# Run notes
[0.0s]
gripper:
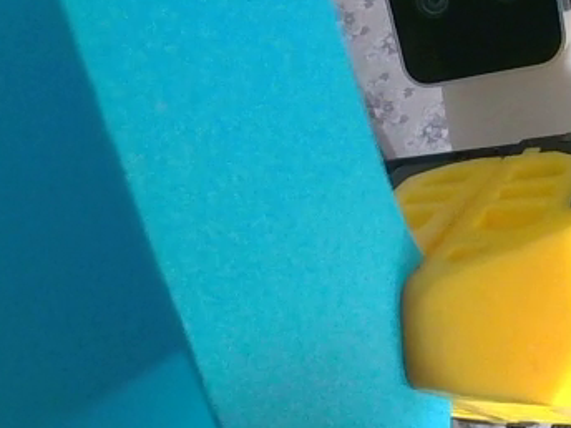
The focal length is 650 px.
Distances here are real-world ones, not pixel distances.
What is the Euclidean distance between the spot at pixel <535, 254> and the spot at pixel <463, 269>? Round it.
1 centimeter.
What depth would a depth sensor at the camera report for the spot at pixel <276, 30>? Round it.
6 centimeters.
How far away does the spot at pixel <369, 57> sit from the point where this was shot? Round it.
79 centimeters.
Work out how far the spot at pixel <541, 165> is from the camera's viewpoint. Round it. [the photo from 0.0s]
12 centimeters.
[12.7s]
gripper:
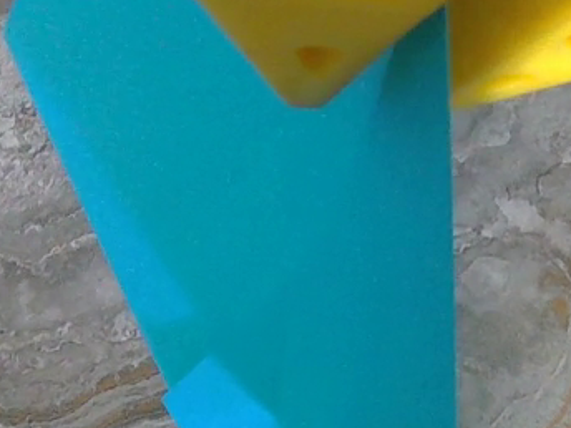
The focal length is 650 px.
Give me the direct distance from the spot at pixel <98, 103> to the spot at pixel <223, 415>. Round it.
7 centimeters.
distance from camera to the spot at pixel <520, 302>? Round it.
11 centimeters.
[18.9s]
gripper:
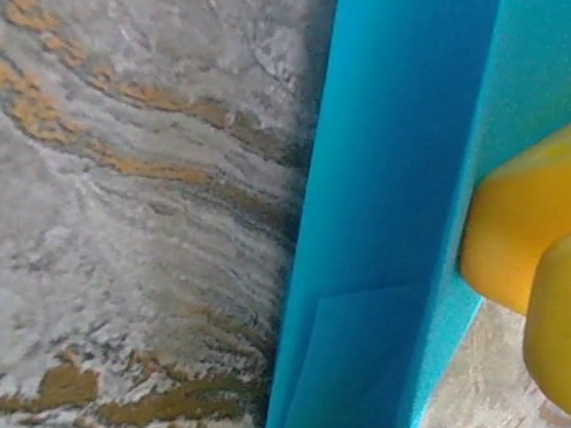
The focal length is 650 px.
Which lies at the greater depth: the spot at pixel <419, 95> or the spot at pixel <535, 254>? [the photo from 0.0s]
The spot at pixel <419, 95>.
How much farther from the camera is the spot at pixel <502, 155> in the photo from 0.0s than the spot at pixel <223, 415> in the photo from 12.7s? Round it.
2 centimeters.
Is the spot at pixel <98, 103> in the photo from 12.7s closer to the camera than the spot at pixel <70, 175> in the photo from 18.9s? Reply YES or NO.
NO.
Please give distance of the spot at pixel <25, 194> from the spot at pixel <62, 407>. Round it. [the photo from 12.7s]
5 centimeters.
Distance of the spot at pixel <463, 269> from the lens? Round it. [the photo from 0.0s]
9 centimeters.
